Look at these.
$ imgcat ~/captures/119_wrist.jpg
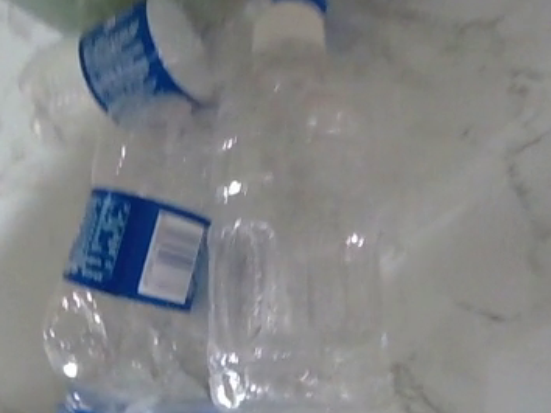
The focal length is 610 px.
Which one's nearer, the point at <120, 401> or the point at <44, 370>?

The point at <120, 401>.

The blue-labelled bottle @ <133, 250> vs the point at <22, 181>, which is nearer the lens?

The blue-labelled bottle @ <133, 250>.

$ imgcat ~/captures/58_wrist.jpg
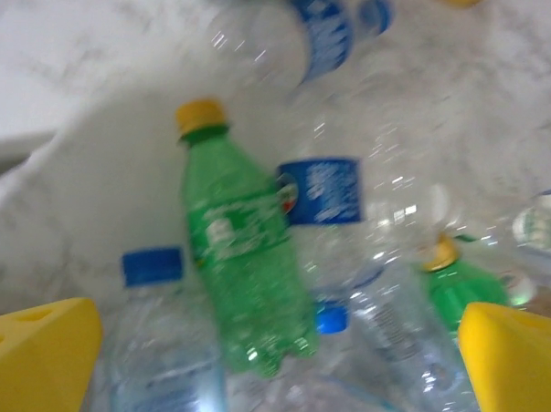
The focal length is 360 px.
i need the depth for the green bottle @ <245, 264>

Roughly 18.8 centimetres.

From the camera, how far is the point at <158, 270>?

Roughly 18.8 centimetres.

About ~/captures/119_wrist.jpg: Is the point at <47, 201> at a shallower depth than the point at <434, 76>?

No.

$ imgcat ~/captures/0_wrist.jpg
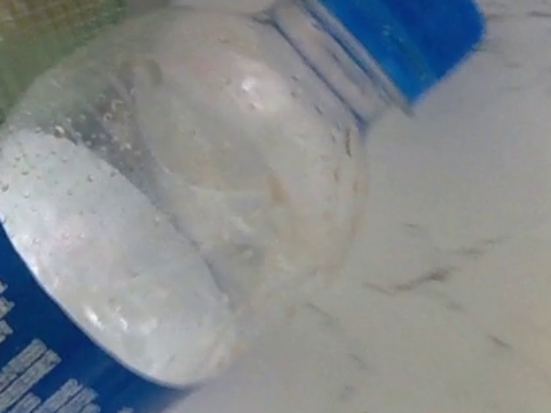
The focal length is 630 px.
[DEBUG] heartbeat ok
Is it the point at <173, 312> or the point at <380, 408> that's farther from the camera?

The point at <380, 408>.

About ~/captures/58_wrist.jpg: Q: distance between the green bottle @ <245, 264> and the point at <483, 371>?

Roughly 12.3 centimetres.

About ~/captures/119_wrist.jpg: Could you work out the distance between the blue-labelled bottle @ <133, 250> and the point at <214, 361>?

Roughly 6.2 centimetres.

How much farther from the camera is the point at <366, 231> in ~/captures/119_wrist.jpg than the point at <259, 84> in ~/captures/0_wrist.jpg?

14.8 centimetres.

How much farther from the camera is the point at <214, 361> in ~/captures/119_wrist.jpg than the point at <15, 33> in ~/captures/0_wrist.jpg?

9.1 centimetres.

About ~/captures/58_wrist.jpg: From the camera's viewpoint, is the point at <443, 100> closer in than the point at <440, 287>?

No.

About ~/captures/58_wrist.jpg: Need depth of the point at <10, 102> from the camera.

Roughly 20.1 centimetres.

